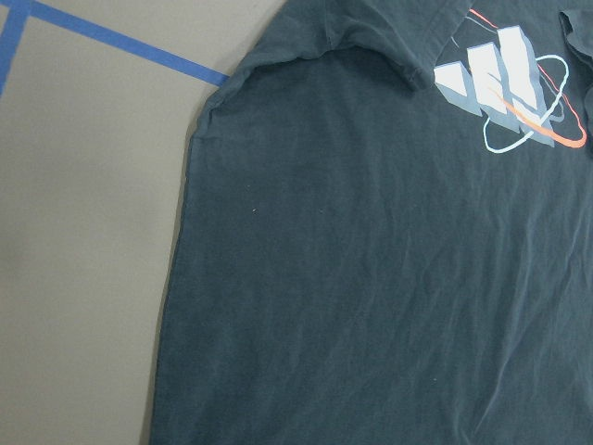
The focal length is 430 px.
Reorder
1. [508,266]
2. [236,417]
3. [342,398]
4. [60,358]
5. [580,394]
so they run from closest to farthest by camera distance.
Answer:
[60,358], [236,417], [342,398], [508,266], [580,394]

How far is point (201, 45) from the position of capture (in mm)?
296

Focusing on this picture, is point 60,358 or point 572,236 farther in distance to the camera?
point 572,236

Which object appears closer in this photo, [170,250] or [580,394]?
[170,250]

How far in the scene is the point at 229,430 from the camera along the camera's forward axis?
0.912ft

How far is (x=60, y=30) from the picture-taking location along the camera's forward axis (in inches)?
10.19

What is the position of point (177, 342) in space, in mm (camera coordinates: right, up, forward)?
(-75, -74, 270)

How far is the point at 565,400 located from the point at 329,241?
0.30 meters

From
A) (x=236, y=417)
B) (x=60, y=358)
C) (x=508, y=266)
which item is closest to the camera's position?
(x=60, y=358)

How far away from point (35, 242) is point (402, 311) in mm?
260

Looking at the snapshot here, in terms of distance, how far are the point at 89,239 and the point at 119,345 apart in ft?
0.21

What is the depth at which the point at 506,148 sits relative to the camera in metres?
0.41

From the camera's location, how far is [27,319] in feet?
0.78

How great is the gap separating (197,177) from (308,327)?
130 millimetres

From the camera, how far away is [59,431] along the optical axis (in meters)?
0.24

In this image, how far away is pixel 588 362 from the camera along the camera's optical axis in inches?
17.05

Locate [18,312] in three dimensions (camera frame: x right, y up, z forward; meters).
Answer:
(-0.154, -0.049, 0.237)

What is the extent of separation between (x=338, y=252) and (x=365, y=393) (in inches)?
4.22

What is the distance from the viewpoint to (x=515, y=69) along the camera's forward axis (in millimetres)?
430

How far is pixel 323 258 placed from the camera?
318 mm

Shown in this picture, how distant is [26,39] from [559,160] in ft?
1.55

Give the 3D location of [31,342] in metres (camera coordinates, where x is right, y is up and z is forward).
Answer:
(-0.147, -0.065, 0.239)

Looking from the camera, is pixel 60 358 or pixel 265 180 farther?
pixel 265 180
